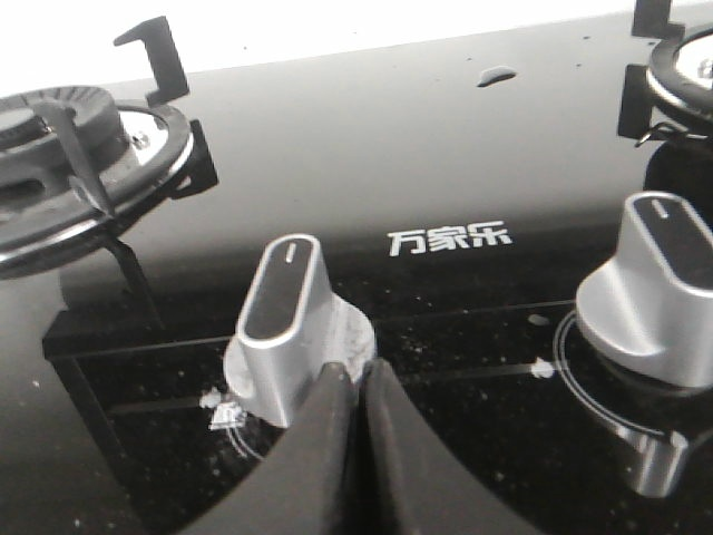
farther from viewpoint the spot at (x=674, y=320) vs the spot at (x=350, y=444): the spot at (x=674, y=320)
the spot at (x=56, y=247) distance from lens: 25.4 cm
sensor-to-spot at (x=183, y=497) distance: 14.5 cm
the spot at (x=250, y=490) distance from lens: 6.3 cm
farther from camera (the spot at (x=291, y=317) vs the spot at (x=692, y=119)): the spot at (x=692, y=119)
